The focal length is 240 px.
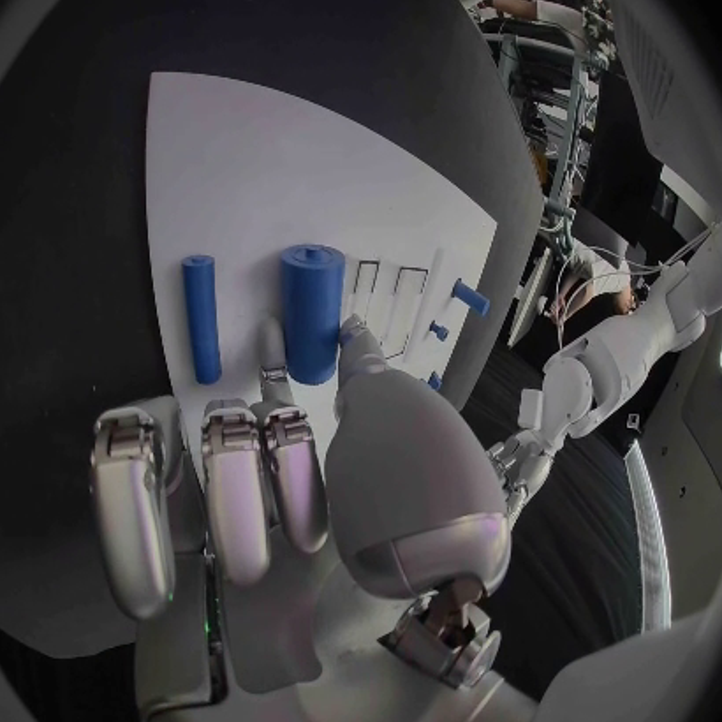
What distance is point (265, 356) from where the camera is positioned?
12.4 centimetres

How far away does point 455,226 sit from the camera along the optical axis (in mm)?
225

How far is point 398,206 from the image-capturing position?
0.533 feet

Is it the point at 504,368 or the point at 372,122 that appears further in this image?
the point at 504,368

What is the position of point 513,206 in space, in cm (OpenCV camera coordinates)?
(27.1, -21.7, 34.3)

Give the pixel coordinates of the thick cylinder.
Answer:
[312, 312]

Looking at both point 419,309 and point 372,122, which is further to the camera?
point 419,309

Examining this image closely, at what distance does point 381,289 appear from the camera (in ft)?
0.618

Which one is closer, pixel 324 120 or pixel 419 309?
pixel 324 120

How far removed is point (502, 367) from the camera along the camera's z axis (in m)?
1.955

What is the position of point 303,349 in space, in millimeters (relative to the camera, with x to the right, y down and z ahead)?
(-31, -5, 125)

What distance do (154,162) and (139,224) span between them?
22mm

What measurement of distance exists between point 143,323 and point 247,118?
8.9 cm

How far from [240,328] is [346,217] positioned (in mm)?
82

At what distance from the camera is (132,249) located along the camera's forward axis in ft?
0.219

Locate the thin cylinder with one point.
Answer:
(199, 319)

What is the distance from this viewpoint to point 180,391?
107 mm

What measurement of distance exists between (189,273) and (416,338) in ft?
0.745

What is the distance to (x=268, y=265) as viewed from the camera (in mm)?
116
